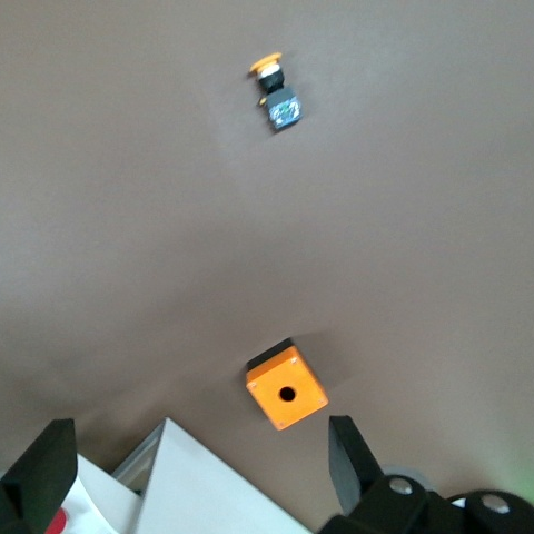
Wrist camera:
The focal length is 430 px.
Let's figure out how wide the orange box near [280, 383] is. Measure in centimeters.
Somewhere near 7.4 centimeters.

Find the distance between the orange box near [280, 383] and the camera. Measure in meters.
I'd say 0.524 meters.

